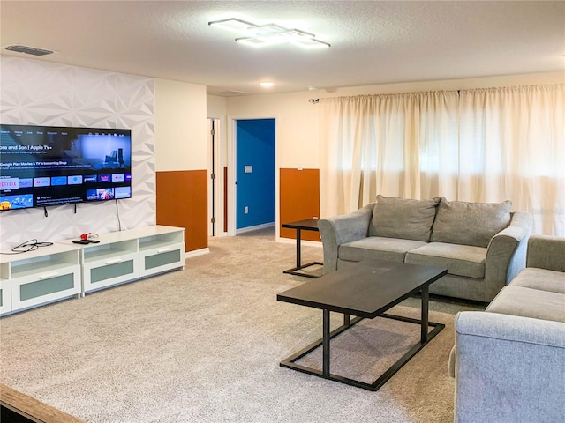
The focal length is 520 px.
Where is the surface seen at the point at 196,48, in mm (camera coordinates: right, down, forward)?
(-731, -1383, 4453)

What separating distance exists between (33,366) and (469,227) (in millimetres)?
3929

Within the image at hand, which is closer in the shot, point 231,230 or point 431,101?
point 431,101

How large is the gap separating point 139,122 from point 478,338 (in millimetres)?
4788

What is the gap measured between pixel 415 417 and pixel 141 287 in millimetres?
3331

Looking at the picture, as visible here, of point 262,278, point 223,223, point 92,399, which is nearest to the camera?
point 92,399

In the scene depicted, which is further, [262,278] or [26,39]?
[262,278]

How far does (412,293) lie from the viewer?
3443 millimetres

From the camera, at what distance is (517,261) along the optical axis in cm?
461

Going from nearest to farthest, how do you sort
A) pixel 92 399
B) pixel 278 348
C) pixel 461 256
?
pixel 92 399
pixel 278 348
pixel 461 256

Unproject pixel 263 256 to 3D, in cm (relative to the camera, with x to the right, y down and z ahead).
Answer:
(-24, 59, 676)

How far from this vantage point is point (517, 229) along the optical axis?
4629 millimetres

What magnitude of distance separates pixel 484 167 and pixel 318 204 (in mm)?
2340

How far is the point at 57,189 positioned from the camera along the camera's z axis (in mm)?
5051

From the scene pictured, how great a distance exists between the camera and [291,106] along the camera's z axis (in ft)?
25.0

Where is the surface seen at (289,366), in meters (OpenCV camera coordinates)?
(0.04, 0.98, 3.32)

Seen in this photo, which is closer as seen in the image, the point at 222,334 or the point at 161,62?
the point at 222,334

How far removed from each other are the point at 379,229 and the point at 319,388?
9.50 ft

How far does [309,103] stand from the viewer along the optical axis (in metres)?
7.47

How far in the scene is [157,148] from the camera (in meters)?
6.29

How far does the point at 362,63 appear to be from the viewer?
5.23 meters

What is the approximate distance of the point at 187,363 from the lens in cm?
340

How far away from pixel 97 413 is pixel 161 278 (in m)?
2.94
